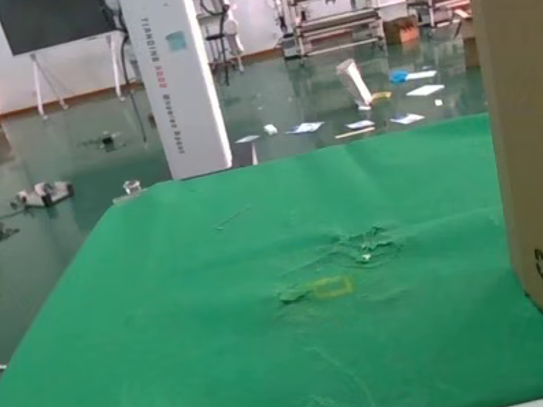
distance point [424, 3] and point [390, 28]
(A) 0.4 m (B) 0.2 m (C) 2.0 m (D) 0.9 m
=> (A) 0.4 m
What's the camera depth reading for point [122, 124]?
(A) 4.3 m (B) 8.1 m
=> (A) 4.3 m
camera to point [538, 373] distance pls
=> 0.3 m
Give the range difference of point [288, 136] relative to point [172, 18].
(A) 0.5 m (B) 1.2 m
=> (B) 1.2 m
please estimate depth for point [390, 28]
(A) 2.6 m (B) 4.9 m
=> (B) 4.9 m
